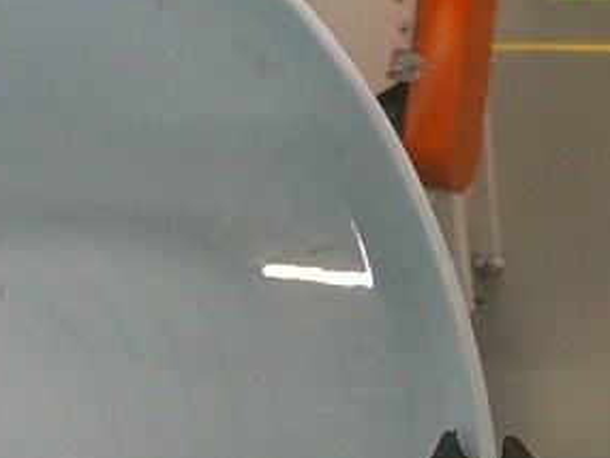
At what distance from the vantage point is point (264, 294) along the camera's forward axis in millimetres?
118

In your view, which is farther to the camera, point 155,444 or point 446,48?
point 446,48

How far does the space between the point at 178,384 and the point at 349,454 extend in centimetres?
2.9

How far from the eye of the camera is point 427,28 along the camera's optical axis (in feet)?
4.243

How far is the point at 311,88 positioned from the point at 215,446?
0.051 m

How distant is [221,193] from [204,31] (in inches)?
0.86

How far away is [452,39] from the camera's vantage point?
127.3 centimetres

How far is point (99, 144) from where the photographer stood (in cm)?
13.3

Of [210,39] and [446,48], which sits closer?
[210,39]

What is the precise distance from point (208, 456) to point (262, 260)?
1.14 inches

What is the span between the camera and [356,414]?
0.111 meters

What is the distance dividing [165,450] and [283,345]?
0.082 feet

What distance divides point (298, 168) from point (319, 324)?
2.1 cm

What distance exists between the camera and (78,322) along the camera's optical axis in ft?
0.440

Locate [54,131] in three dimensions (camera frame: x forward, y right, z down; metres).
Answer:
(0.138, -0.038, -0.015)

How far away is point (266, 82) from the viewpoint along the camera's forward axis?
0.374 feet

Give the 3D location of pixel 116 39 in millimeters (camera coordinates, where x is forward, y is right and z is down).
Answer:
(129, -27, -27)

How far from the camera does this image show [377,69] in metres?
1.265

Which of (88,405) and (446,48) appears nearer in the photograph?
(88,405)

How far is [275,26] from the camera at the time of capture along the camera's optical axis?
4.29 inches

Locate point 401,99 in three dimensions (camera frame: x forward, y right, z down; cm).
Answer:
(132.9, 14.9, -19.9)
